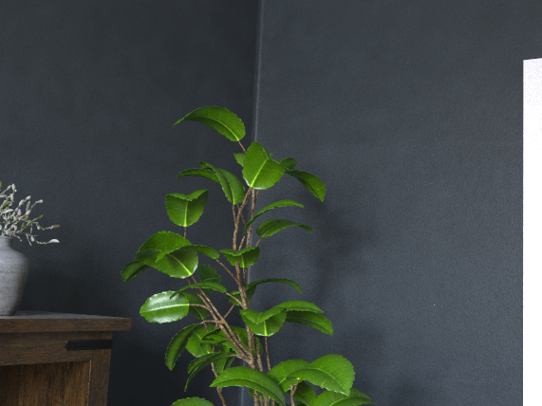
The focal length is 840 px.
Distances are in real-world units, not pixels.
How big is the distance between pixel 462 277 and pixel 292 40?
1452 mm

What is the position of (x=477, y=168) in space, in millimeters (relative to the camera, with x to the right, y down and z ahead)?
(878, -148, 3568)

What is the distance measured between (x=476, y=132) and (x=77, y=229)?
1.70 metres

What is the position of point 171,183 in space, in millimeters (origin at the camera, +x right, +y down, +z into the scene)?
(-435, -86, 3674)

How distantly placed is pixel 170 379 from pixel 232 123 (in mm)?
1295

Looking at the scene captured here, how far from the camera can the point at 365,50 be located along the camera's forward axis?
3926 millimetres

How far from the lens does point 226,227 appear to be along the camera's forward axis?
4.01 metres

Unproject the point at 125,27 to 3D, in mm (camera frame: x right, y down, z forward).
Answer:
(-599, -727, 3439)

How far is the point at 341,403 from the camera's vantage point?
2.69m

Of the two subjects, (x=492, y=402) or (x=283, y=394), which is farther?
(x=492, y=402)

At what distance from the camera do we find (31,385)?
9.48ft

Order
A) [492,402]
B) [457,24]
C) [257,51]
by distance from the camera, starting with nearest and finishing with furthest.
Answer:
[492,402] → [457,24] → [257,51]

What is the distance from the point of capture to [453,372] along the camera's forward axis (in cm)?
353

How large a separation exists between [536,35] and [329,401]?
1796mm

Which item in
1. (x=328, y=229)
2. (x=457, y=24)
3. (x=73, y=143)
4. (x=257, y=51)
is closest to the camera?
(x=73, y=143)

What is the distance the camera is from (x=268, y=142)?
417 cm

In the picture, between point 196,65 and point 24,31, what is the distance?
995 mm

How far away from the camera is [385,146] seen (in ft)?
12.5

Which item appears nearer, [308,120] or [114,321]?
[114,321]

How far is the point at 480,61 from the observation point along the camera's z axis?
3.61 m

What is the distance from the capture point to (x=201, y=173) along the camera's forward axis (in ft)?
9.65

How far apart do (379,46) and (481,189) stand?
0.84 meters

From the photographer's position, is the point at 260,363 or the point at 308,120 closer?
the point at 260,363
